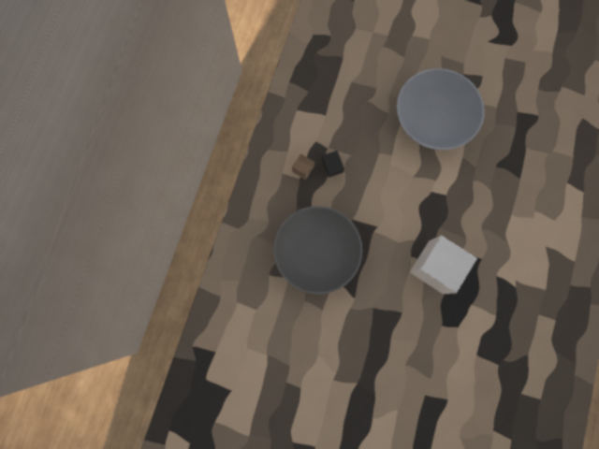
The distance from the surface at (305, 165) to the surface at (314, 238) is 11.7 cm.
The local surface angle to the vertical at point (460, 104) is 46°.
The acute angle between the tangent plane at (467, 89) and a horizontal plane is 64°.
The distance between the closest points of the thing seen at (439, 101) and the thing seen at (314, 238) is 16.1 cm.
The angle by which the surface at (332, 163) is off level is 0°.
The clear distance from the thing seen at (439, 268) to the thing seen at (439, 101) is 13.8 cm.
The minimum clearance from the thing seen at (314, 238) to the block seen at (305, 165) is 5.4 cm.
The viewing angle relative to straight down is 11°.
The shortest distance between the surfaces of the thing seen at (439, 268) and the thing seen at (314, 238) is 8.1 cm.
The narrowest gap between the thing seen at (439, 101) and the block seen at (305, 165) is 14.9 cm.
